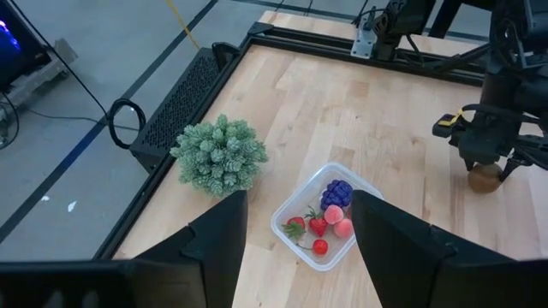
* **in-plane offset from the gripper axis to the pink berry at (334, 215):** right by 87 millimetres, down by 197 millimetres
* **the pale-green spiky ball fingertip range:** 327 millimetres
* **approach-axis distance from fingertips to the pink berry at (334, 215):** 309 millimetres
